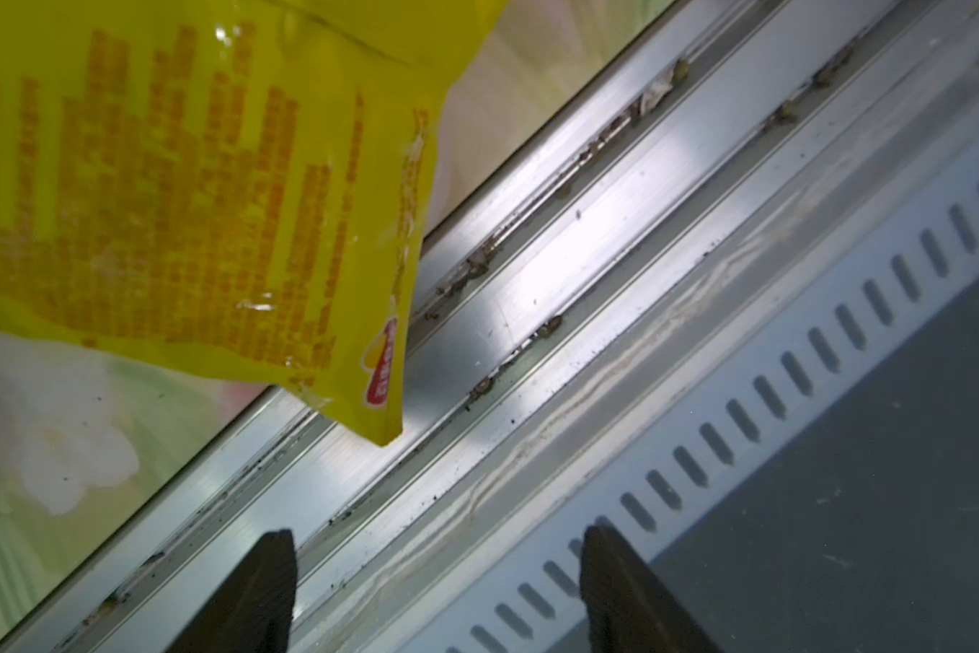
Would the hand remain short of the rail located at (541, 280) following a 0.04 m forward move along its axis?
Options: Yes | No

Yes

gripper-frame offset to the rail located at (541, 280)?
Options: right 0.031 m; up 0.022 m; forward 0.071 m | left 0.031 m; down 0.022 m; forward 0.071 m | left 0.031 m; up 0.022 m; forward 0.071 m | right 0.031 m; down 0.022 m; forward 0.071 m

right 0.031 m; up 0.022 m; forward 0.071 m

